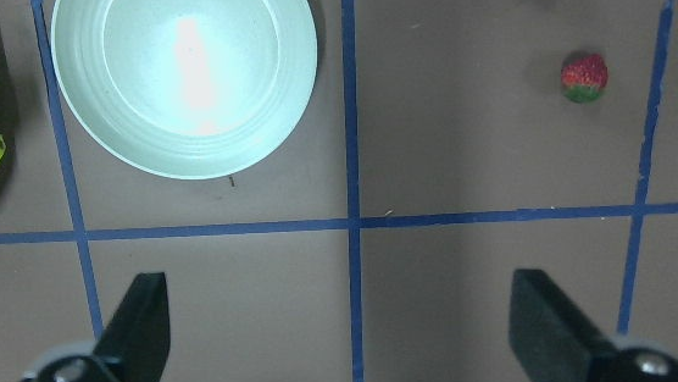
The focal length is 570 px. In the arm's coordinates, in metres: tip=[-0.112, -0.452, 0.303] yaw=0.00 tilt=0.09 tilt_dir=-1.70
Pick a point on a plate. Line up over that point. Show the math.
Plate: pixel (184, 42)
Going straight down, the gripper lands at: (324, 80)
Error right in the picture ≈ -0.107 m
Error up in the picture ≈ 0.033 m
Picture right, in the arm's axes = (cos(yaw), sin(yaw)) = (cos(0.00), sin(0.00)) = (1.000, 0.000)
Picture up, in the arm's axes = (-sin(yaw), cos(yaw)) = (0.000, 1.000)
Move = error right × picture right + error up × picture up = -0.107 × (1.000, 0.000) + 0.033 × (0.000, 1.000) = (-0.107, 0.033) m
Goal = tip + move = (-0.112, -0.452) + (-0.107, 0.033) = (-0.219, -0.419) m
Length of the move = √((-0.107)² + 0.033²) = 0.112 m
Lined up already (within 0.02 m)? 0.112 ≥ 0.02, so no
